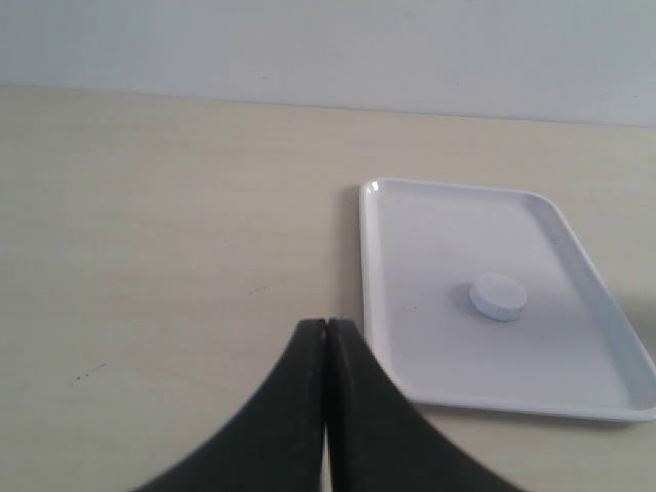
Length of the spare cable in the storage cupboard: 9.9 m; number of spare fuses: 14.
Can you tell how far the white tray at (x=410, y=215) is from the camera? 17.9 in
Which sits further from the lens, point (x=392, y=51) or the bottle cap at (x=499, y=295)? Point (x=392, y=51)
What is the true 3D distance from the white tray at (x=410, y=215) to the bottle cap at (x=499, y=295)? 4.8 in
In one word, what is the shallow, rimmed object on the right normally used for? Holding
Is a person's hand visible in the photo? No, it is not.
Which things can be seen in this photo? A white tray, a small white disc, a dark gripper and a wooden surface are visible.
For this image, is point (x=254, y=375) less than 20 in away from the camera? Yes
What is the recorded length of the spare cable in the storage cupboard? The recorded length of the spare cable is 9.9 m.
